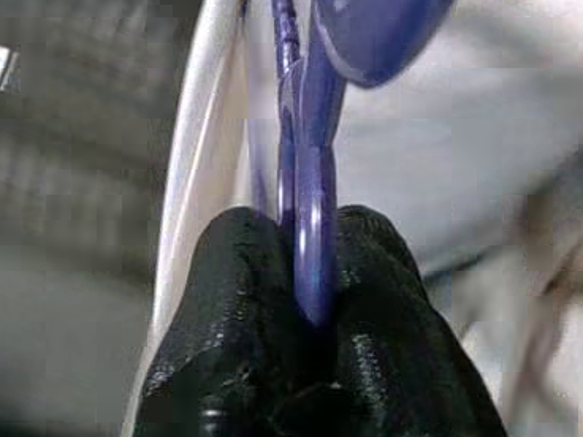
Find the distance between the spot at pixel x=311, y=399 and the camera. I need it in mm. 64 mm, roughly.
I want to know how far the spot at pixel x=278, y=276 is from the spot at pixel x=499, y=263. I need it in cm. Best guess: 14.2 cm.
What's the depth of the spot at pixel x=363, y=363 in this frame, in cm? The spot at pixel x=363, y=363 sits about 6.6 cm away.
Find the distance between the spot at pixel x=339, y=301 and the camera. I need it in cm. About 7.4 cm from the camera.
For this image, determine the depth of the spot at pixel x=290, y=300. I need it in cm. It's about 7.3 cm away.
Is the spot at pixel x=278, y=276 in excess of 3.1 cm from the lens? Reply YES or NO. YES.
